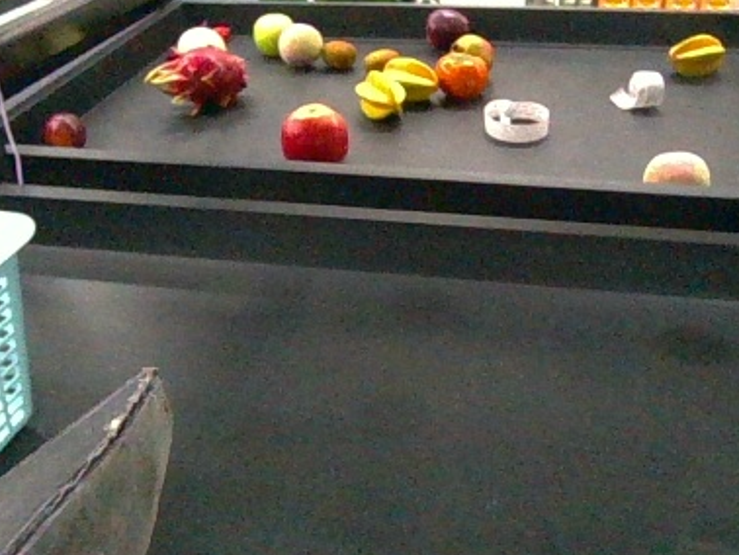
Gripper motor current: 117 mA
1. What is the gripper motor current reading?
The gripper motor current is 117 mA.
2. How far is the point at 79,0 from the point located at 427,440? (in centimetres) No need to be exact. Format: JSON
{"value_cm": 102}
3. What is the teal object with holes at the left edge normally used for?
Holding or carrying items
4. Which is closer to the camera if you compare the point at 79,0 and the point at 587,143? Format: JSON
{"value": "point at 587,143"}
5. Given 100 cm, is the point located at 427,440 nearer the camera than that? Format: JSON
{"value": true}
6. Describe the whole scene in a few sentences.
A black tray or shelf holds a scattering of fruit, including yellow star fruit, a pink dragon fruit and a red apple-like fruit, along with some white paper or tape. In front of it is an empty dark surface. Part of a light teal basket shows at the left edge, and a worn grey gripper finger reaches in from the lower left.
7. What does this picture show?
It shows assorted fruit spread out on a black display surface, with a gripper finger and part of a teal basket in the foreground.
